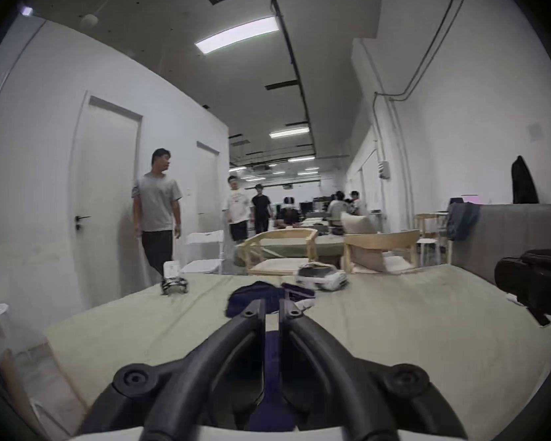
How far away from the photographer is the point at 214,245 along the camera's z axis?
3369 millimetres

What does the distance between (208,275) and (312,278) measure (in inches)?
29.38

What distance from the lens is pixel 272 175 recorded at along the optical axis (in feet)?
26.478

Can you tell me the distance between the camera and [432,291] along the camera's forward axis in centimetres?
62.1

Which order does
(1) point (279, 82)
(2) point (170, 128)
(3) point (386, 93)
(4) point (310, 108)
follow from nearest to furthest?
(2) point (170, 128), (3) point (386, 93), (1) point (279, 82), (4) point (310, 108)

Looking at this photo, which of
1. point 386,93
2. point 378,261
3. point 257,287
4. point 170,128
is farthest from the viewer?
point 386,93

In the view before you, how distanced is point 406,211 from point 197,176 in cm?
404.7

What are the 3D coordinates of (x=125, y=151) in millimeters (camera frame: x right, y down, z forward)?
(-1714, -806, 1622)

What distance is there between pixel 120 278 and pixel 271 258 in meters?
1.775

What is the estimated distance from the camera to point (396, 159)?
3.237 metres

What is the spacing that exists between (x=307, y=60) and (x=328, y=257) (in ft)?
17.473

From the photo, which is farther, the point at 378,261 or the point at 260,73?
the point at 260,73

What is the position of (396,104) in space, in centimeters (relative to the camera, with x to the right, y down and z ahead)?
(264.3, -255.1, 304.7)

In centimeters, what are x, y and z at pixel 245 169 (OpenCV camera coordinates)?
(-135.8, -233.1, 832.2)

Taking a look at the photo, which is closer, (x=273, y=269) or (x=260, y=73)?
(x=273, y=269)

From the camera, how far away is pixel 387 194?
12.661 feet

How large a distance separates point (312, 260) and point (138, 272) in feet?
6.214

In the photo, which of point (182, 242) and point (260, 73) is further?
point (260, 73)

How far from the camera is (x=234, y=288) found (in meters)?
0.986

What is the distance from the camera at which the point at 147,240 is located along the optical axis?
1701 mm

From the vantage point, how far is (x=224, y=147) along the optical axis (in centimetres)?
394.0

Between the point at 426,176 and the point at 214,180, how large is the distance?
4.275 meters

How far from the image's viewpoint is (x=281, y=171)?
26.086 feet
